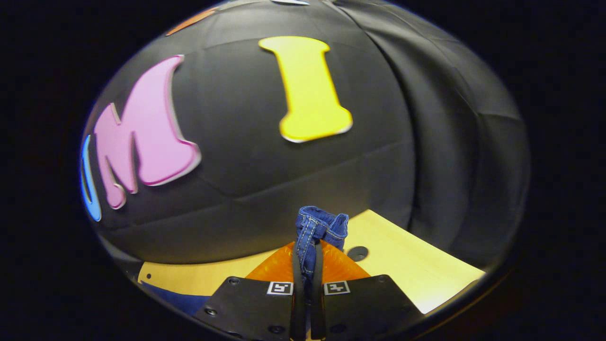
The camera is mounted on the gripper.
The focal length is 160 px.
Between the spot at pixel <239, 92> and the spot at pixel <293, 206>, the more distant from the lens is the spot at pixel <293, 206>.
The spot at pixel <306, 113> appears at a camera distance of 442 mm.
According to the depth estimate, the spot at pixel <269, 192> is 456 mm from the camera.
